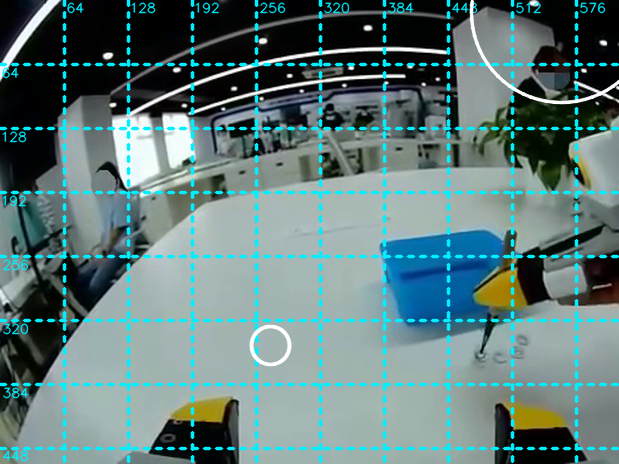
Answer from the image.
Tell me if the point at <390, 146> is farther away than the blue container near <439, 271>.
Yes.

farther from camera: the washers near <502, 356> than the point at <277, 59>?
No.

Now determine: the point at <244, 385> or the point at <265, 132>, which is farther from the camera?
The point at <265, 132>.

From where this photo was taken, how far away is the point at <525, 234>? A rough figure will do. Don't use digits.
Four hundred twenty-three millimetres.

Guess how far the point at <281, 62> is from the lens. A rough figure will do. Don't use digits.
Four thousand three hundred ninety-one millimetres.

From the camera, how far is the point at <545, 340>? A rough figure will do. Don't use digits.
One hundred ninety-seven millimetres.

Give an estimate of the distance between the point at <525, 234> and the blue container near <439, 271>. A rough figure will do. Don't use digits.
Two hundred forty-nine millimetres.

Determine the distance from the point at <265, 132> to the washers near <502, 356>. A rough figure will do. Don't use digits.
Five thousand four hundred fifty-seven millimetres.

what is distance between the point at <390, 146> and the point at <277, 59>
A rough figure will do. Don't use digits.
Two thousand eight hundred twenty millimetres.

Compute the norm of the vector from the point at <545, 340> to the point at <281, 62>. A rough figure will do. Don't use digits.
Five thousand three hundred forty-five millimetres.

